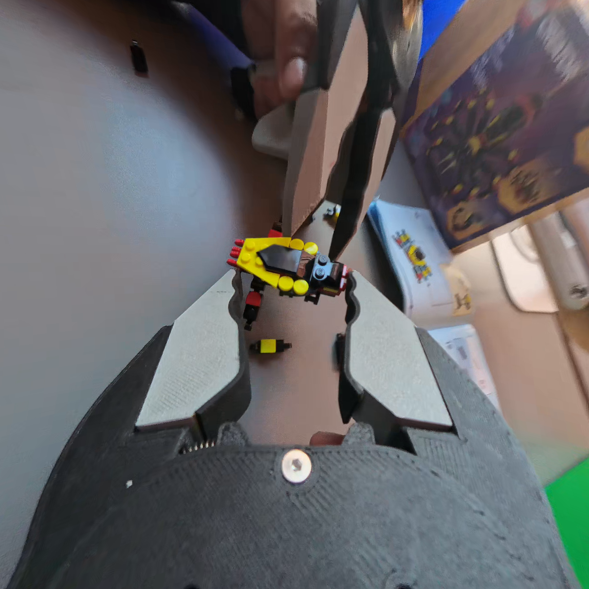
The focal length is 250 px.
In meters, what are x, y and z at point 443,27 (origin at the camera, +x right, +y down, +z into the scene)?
(0.162, -0.290, 0.269)

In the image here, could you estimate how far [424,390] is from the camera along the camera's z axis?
0.069 meters

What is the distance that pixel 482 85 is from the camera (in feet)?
0.719

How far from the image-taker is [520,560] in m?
0.039

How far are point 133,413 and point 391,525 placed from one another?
0.201 feet

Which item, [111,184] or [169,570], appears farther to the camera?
[111,184]

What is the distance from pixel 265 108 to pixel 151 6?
0.138 m

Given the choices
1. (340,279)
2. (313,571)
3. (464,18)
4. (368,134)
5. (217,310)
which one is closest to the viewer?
(313,571)

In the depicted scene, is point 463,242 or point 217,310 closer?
point 217,310

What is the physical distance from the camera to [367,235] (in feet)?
0.751

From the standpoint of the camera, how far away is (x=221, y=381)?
2.80 inches

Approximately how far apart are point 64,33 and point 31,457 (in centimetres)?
24.7

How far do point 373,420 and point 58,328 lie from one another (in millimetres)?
147

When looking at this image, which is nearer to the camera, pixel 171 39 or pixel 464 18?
pixel 171 39

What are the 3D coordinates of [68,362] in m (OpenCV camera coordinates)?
(-0.107, 0.032, 0.119)

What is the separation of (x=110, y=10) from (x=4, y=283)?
0.210 metres

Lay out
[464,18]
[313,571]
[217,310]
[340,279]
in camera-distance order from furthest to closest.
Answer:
[464,18]
[340,279]
[217,310]
[313,571]

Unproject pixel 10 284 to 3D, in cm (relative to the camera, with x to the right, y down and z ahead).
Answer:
(-13.4, -0.5, 11.8)

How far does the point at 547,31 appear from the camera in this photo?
18.1cm

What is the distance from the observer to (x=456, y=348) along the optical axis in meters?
0.231

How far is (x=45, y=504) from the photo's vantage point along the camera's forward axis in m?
0.048

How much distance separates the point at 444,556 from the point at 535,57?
0.311 metres

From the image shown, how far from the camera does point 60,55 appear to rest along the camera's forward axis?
0.157m
